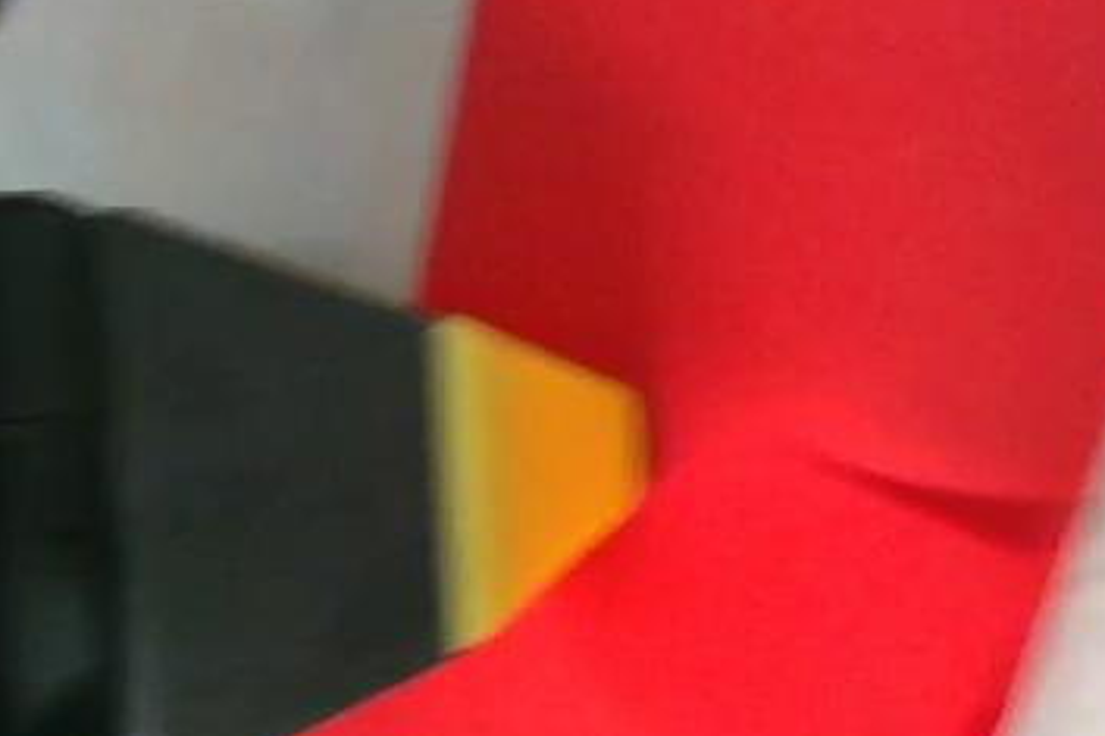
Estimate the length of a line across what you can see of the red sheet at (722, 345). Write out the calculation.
Actual span ≈ 9.1 cm
Edge pixels: (432, 243), (1084, 473)
Span in the image = sqrt((1084 - 432)^2 + (473 - 243)^2) = 691 px
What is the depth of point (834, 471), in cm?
14.9
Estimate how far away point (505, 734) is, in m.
0.179
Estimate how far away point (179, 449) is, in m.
0.118
